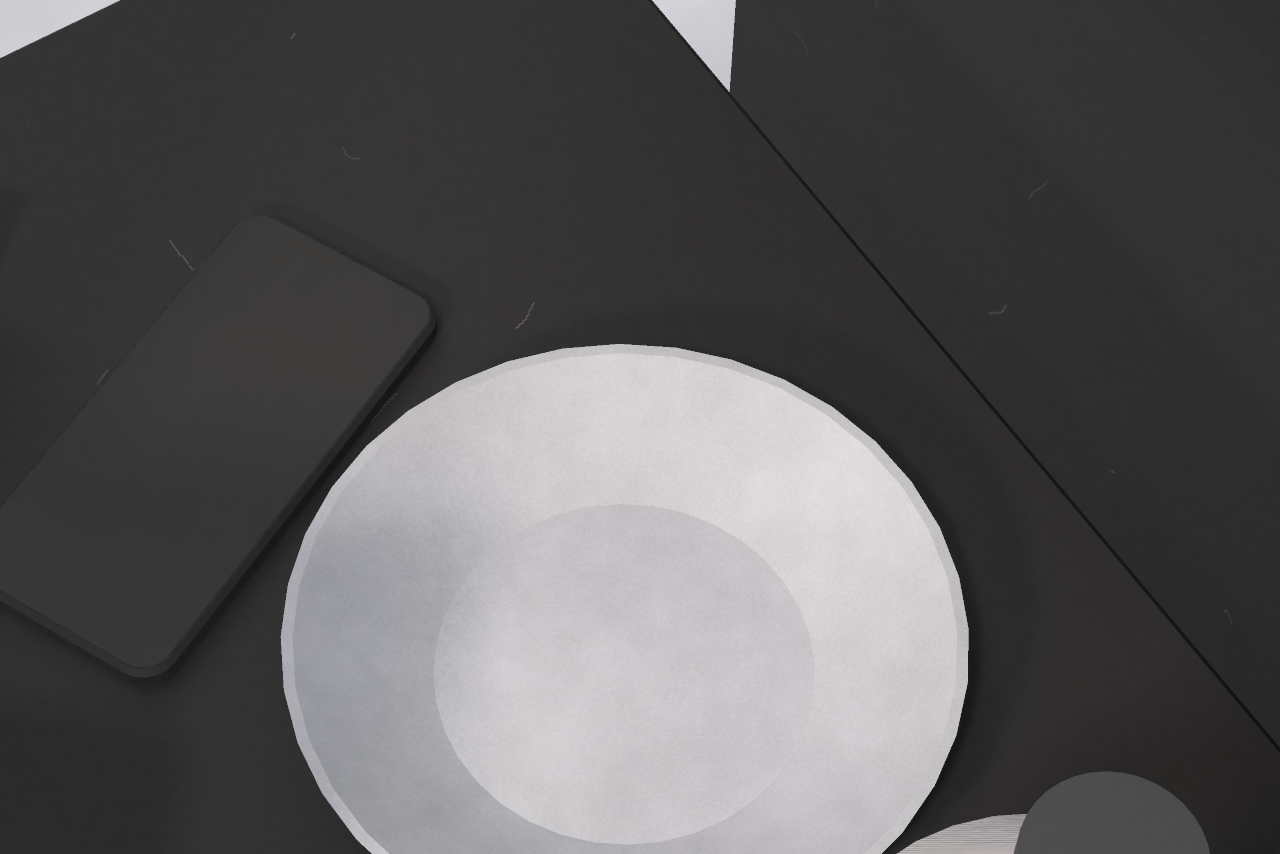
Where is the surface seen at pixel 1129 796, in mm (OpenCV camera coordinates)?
(76, 57, 510)

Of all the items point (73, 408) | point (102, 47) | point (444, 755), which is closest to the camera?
point (444, 755)

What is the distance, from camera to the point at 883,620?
33.94 inches

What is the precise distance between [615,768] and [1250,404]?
0.274 meters

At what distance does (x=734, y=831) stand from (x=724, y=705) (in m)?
0.037

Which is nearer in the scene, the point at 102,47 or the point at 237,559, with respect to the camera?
the point at 237,559

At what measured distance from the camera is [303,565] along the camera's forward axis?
33.66 inches

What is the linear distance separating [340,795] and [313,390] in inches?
5.17

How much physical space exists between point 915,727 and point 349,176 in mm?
242

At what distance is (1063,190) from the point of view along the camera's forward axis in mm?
1055

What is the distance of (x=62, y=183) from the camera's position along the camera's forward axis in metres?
0.947

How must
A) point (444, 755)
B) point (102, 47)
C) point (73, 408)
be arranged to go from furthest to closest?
point (102, 47)
point (73, 408)
point (444, 755)

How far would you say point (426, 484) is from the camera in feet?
2.882

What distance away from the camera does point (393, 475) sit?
87.5cm

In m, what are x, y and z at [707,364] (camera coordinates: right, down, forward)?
(0.018, -0.017, 0.890)

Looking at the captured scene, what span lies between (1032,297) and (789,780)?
31.3 centimetres

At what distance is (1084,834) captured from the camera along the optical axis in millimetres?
506

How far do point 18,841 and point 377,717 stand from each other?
97mm

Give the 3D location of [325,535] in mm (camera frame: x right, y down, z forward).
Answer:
(-83, 28, 861)

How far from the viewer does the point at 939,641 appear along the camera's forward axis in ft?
2.788

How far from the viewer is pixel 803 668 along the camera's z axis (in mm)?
865

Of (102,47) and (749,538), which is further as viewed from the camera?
(102,47)
